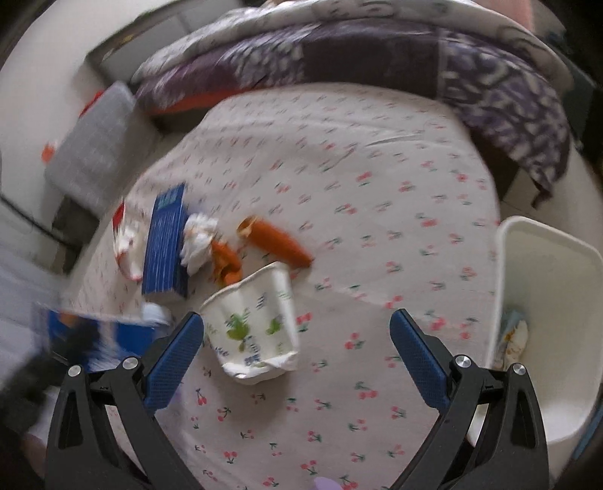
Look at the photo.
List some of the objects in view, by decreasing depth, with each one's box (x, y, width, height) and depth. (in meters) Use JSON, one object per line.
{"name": "red and white wrapper", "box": [112, 200, 37, 82], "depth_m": 0.255}
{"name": "crumpled white tissue", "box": [180, 213, 37, 63], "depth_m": 0.224}
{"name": "orange peel piece", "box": [211, 239, 32, 48], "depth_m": 0.218}
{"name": "blue box", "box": [142, 183, 46, 121], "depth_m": 0.202}
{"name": "crumpled white paper cup", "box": [199, 262, 100, 123], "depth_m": 0.168}

